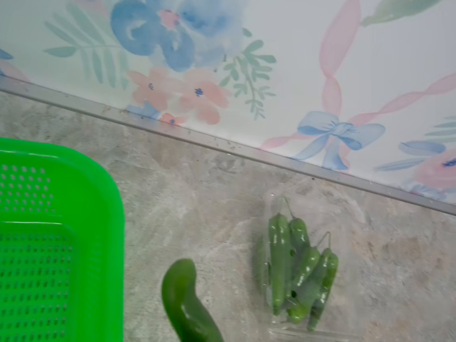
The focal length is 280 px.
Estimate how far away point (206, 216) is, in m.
0.38
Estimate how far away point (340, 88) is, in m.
0.39
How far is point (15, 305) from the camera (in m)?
0.27
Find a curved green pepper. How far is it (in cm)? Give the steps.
Location: (318, 305)
Edge pixels: (309, 330), (336, 255)
Span in the image = √((336 − 309)² + (330 − 255)²) = 80 px
True span ≈ 9.8 cm
Depth = focal length × true span ÷ span in the image = 280 × 9.8 ÷ 80 = 34.3 cm
